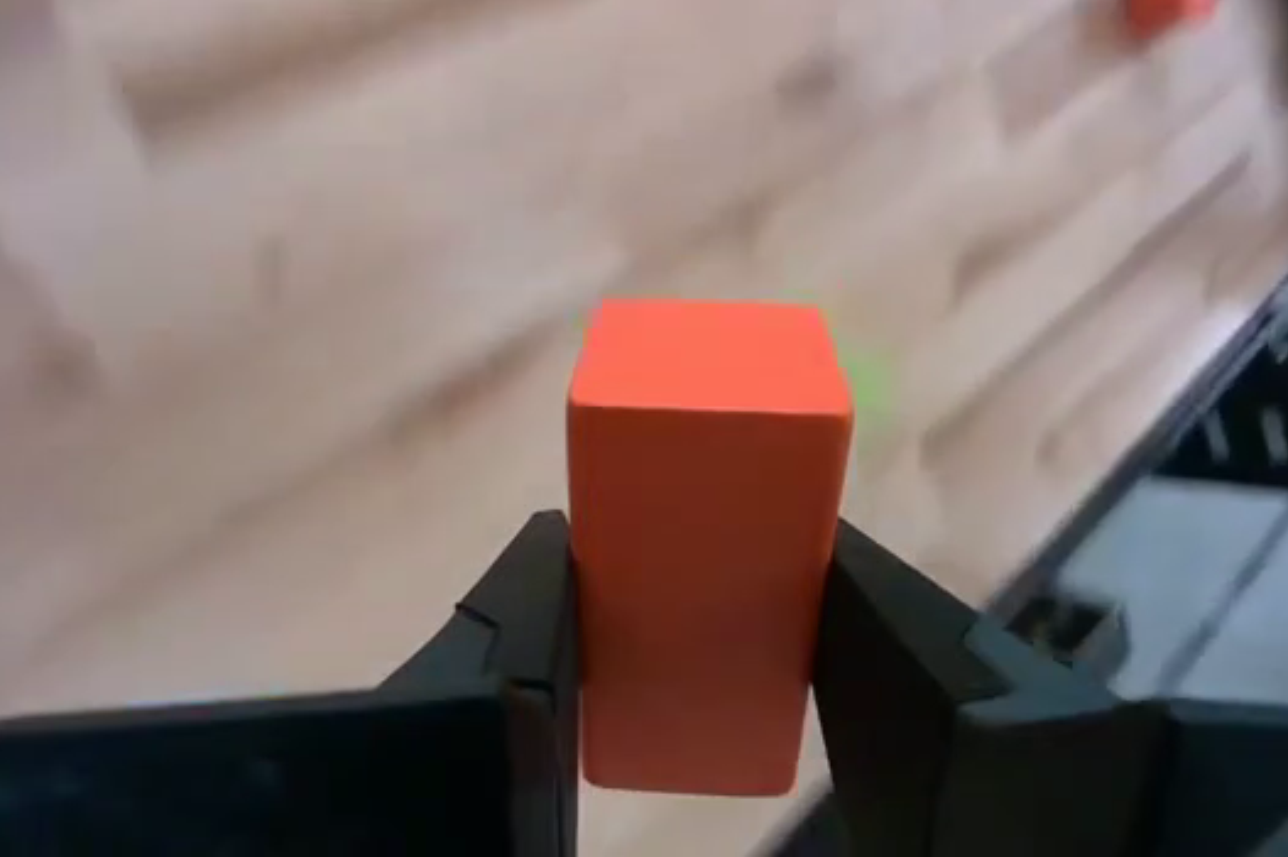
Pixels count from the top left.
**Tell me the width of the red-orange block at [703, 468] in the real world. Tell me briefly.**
Probably around 2.9 centimeters.

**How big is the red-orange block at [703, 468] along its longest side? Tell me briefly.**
About 6.4 centimeters.

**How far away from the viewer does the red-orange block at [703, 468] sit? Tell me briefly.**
I'd say 8.4 centimeters.

